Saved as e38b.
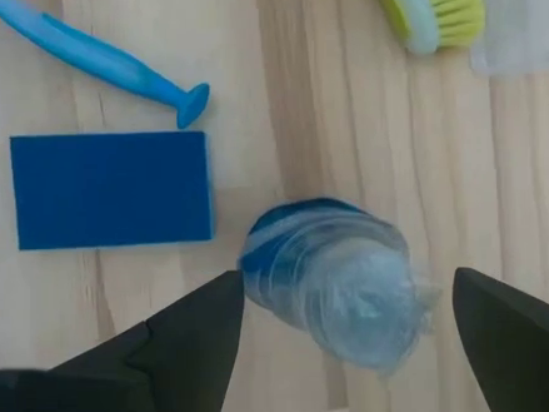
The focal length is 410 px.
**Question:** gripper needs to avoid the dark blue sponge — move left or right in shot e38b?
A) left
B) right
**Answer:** B)

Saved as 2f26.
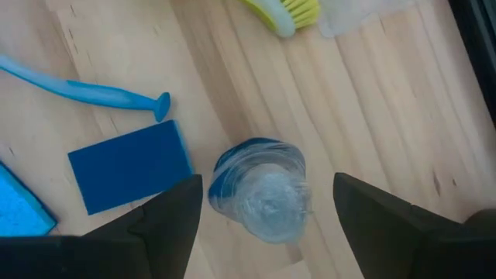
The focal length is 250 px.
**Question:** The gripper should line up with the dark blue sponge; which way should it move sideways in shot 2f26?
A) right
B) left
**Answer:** B)

